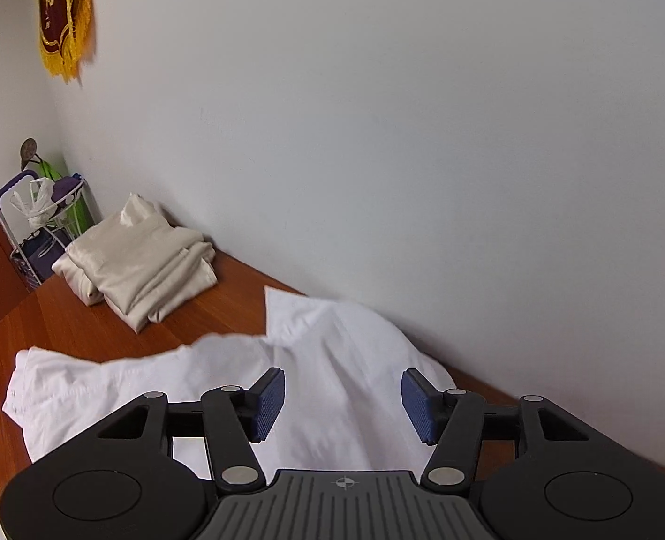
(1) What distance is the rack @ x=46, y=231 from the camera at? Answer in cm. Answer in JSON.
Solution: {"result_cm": 122.6}
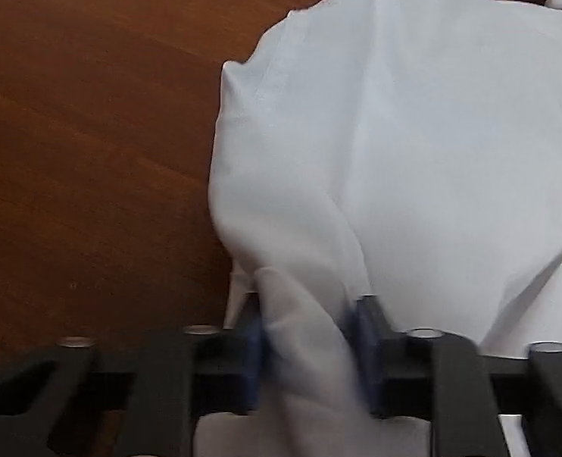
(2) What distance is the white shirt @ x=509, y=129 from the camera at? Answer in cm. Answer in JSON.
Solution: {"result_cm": 21.4}
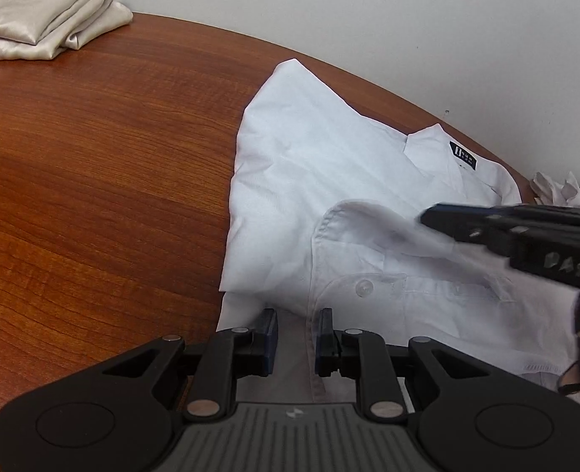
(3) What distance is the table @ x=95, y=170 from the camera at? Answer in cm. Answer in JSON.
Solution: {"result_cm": 18.4}
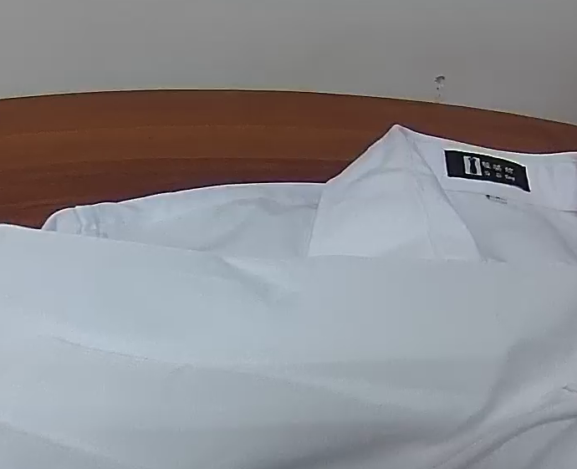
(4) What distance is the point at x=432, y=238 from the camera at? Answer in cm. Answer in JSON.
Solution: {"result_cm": 27.4}
